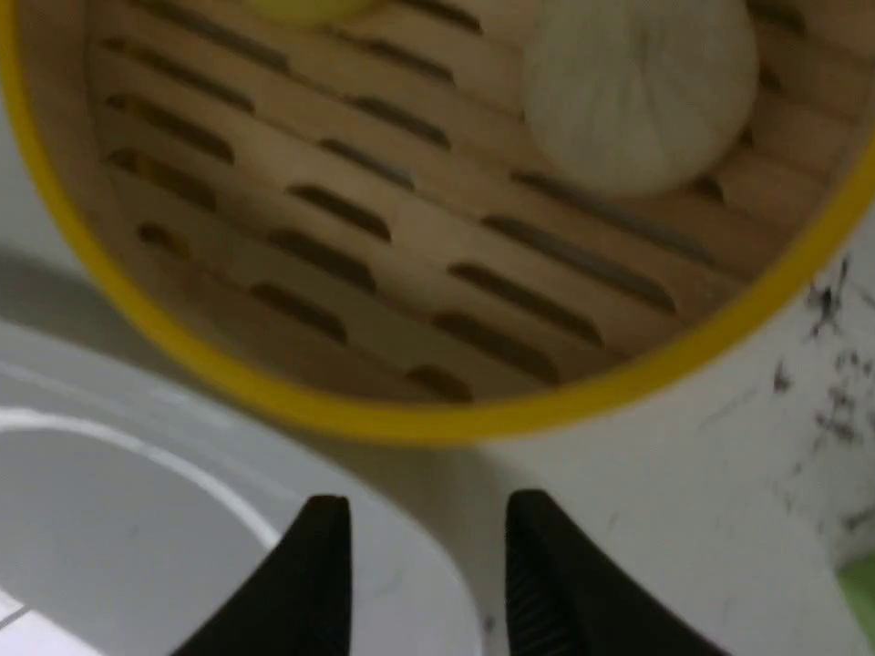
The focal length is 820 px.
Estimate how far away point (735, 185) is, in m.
0.204
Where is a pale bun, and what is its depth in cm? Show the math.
Location: (637, 101)
Endpoints: (523, 98), (754, 98)
Size in pixels = 754 - 523 = 231 px
Real size ≈ 5.6 cm
Distance = focal length · real size / size in pixels = 820 · 5.6 / 231 = 19.9 cm
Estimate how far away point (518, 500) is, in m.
0.112
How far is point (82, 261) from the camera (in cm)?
22.5
